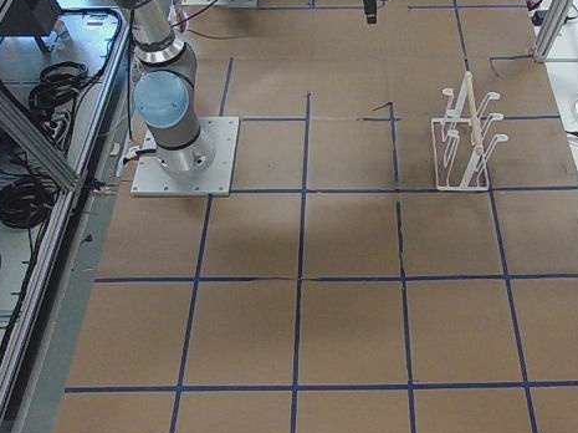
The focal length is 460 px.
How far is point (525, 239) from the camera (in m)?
1.106
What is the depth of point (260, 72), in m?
1.389
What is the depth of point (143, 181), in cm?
118.1
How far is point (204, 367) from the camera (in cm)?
96.7
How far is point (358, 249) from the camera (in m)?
1.101
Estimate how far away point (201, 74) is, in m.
1.388
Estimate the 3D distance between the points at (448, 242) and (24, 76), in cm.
233.6
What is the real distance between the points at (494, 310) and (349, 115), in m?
0.653
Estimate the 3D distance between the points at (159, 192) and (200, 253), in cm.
21.6
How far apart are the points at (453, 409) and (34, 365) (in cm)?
165.6
